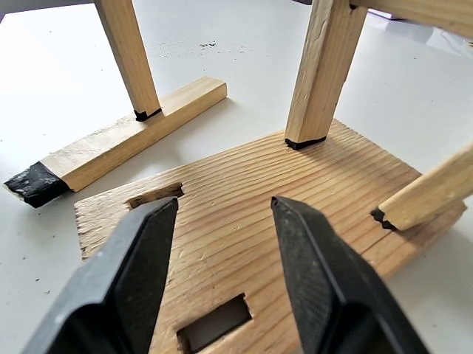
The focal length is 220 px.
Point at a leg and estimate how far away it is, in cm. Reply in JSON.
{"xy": [335, 23], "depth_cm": 13.7}
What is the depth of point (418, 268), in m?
0.144
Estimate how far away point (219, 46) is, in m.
0.403
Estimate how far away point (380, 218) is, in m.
0.137
